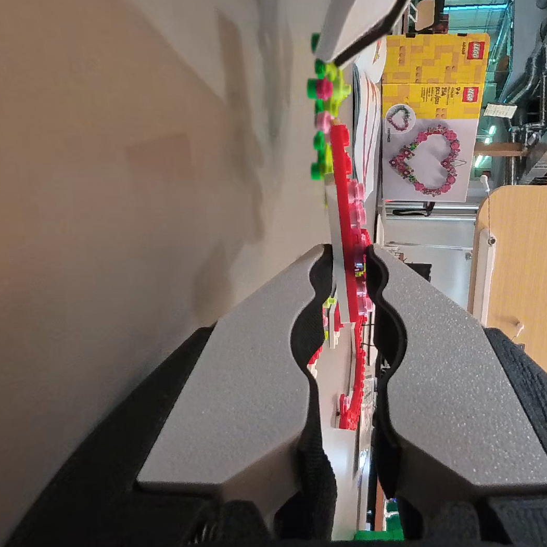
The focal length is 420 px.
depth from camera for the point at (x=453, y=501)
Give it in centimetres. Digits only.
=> 6.0
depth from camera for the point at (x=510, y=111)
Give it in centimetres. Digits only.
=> 434.2
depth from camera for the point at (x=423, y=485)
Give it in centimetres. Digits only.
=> 6.5
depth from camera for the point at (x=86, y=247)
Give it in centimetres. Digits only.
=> 7.9
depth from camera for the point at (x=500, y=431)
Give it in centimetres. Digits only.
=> 6.5
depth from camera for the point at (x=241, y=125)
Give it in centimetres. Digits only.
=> 13.7
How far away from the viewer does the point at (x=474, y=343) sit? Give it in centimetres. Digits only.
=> 8.4
